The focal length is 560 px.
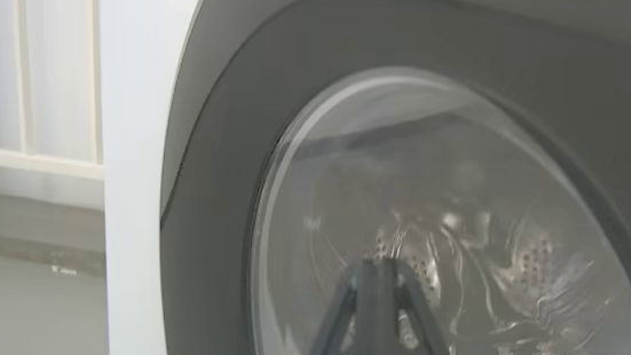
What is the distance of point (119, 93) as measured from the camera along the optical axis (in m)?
0.438

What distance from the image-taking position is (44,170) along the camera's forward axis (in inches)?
52.22

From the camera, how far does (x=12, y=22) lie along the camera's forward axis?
49.99 inches

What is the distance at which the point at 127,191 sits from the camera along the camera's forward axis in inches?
17.88

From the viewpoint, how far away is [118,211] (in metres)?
0.459

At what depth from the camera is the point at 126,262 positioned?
1.535 ft

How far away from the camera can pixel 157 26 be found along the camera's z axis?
16.46 inches

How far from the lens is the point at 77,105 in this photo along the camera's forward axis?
1282 millimetres

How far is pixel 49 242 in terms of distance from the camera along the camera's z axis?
1.326m
